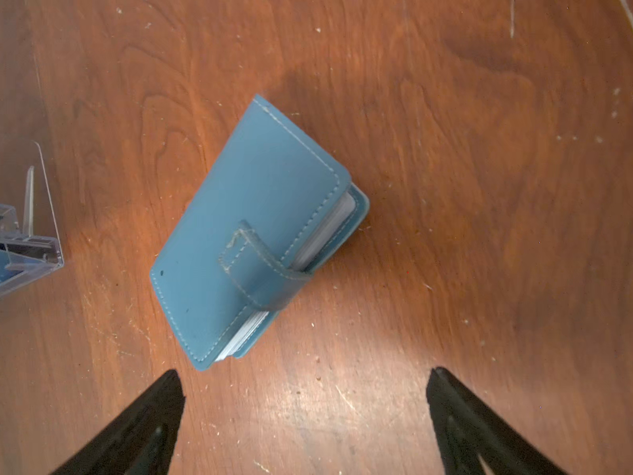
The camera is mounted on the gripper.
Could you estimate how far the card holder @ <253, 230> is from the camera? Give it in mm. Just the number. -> 108
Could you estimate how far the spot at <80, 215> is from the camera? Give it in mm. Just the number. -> 202
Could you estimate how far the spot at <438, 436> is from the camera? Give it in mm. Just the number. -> 93
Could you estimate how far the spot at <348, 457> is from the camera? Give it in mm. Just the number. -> 142
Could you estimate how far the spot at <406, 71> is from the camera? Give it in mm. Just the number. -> 123
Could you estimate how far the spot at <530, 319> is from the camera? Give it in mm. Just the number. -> 114
